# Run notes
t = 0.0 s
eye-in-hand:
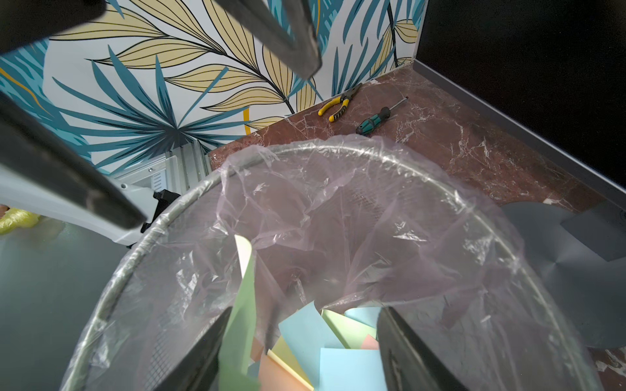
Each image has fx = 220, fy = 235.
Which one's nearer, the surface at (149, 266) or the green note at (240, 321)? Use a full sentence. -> Of the surface at (149, 266) and the green note at (240, 321), the camera is closer to the green note at (240, 321).
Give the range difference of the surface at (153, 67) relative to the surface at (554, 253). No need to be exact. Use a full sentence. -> The offset in depth of the surface at (153, 67) relative to the surface at (554, 253) is 0.12 m.
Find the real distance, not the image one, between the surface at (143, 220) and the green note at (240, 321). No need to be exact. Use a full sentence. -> The Euclidean distance from the surface at (143, 220) to the green note at (240, 321) measures 0.05 m.
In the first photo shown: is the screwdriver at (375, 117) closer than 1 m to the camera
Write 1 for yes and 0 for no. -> 1
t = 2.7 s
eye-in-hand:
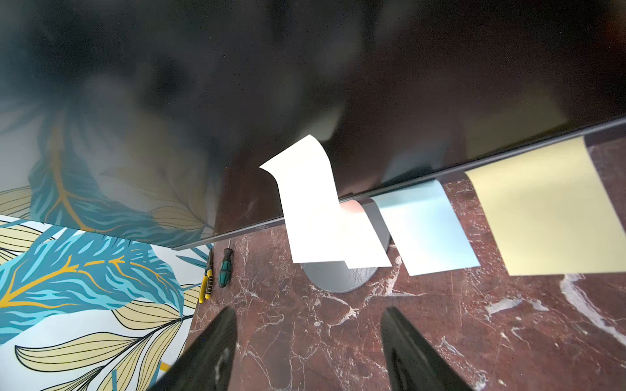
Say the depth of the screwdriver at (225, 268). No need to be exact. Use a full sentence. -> The camera sees the screwdriver at (225, 268) at a depth of 0.62 m.
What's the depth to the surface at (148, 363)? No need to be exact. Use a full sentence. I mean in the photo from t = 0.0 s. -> The camera depth at the surface at (148, 363) is 0.14 m.
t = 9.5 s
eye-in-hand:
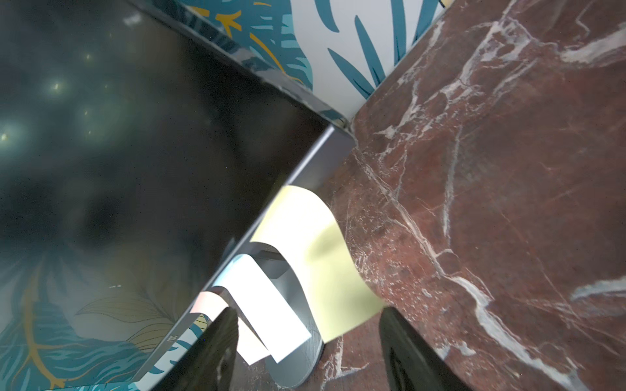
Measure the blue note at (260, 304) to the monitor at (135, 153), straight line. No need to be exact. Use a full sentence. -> The blue note at (260, 304) and the monitor at (135, 153) are 0.12 m apart.
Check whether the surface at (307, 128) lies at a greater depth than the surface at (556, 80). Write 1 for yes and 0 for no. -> 0
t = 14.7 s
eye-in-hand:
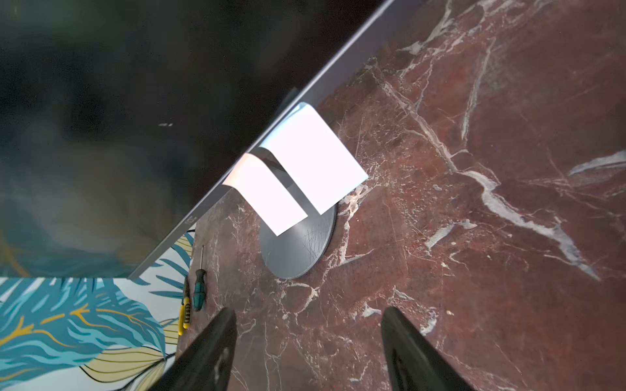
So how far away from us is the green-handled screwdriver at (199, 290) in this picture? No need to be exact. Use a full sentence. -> The green-handled screwdriver at (199, 290) appears at a camera distance of 0.58 m.
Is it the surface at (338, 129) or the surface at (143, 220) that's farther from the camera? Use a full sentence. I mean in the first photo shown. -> As for the surface at (338, 129) and the surface at (143, 220), the farther away is the surface at (338, 129).
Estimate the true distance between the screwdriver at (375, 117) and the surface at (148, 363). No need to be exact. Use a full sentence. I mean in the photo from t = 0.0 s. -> The actual distance between the screwdriver at (375, 117) and the surface at (148, 363) is close to 0.53 m.
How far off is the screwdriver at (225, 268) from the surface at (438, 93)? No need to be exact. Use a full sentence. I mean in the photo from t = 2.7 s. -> The actual distance between the surface at (438, 93) and the screwdriver at (225, 268) is close to 0.64 m.
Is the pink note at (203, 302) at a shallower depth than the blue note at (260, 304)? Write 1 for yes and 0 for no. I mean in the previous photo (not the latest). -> 0
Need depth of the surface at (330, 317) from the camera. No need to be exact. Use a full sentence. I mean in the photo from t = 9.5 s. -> The surface at (330, 317) sits 0.12 m from the camera.
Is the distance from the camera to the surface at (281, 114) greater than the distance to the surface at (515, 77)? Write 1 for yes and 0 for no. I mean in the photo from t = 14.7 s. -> 0
